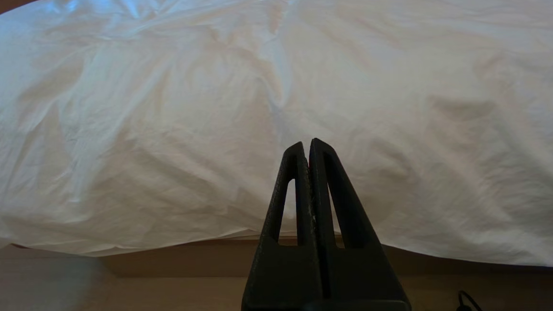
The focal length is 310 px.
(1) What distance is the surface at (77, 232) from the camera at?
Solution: 491 millimeters.
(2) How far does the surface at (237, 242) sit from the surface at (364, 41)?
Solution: 497 millimeters.
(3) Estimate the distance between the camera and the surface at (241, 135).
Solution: 416 millimeters.
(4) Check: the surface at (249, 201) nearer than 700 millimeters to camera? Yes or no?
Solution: Yes.
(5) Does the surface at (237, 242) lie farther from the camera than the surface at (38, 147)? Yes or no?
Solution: Yes.
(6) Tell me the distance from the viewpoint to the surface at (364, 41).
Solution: 454 millimeters.
